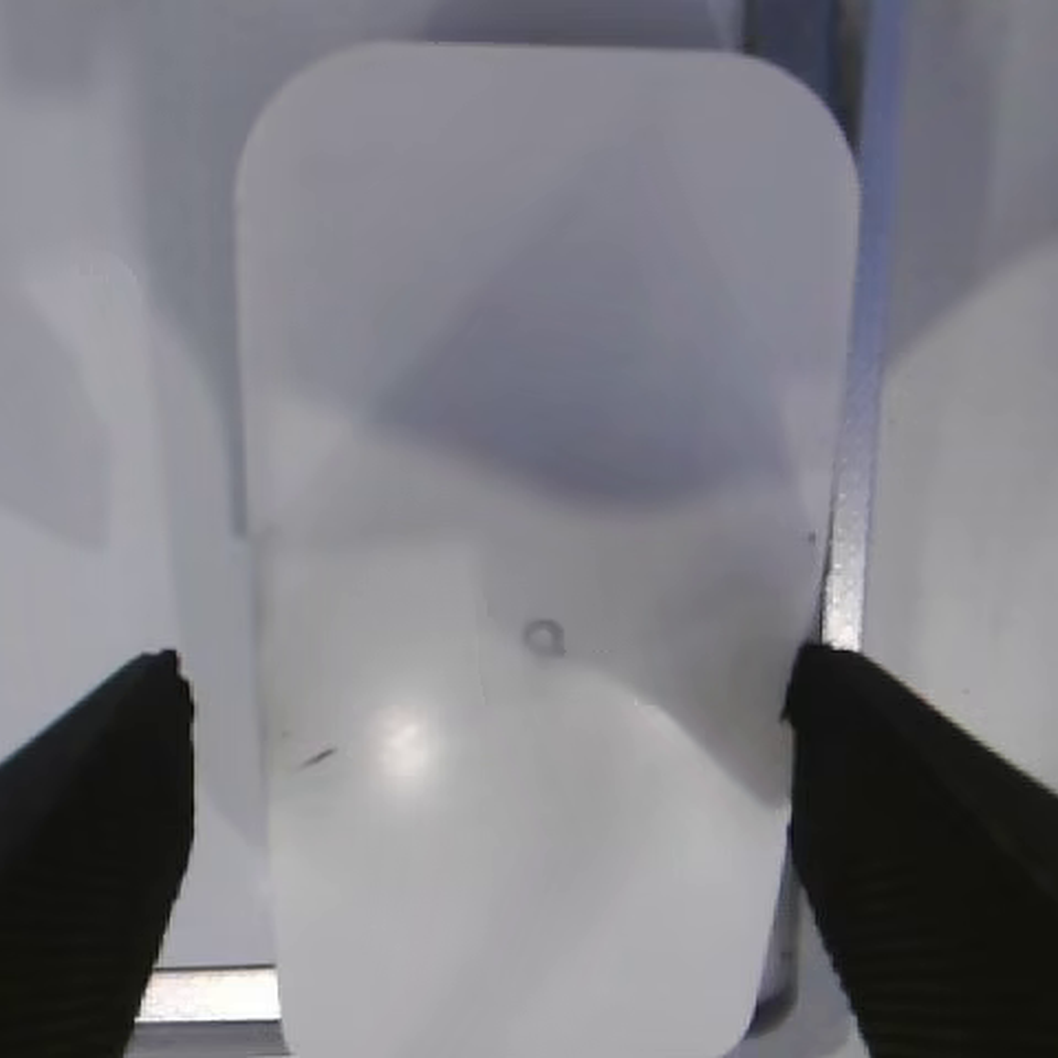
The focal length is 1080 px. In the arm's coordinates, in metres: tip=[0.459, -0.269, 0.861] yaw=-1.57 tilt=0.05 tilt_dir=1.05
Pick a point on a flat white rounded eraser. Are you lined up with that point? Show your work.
Flat white rounded eraser: at (541, 554)
Going straight down, the gripper lands at: (489, 702)
Gap right in the image ≈ 0.006 m
Gap up in the image ≈ 0.018 m
Image right, in the arm's axes = (cos(yaw), sin(yaw)) = (cos(-1.57), sin(-1.57)) = (0.001, -1.000)
Image up, in the arm's axes = (-sin(yaw), cos(yaw)) = (1.000, 0.001)
Move = gap right × image right + gap up × image up = 0.006 × (0.001, -1.000) + 0.018 × (1.000, 0.001) = (0.018, -0.006) m
Target = tip + move = (0.459, -0.269) + (0.018, -0.006) = (0.477, -0.275) m
Distance to move = √(0.018² + (-0.006)²) = 0.019 m
Lined up (within 0.02 m)? 0.019 < 0.02, so yes
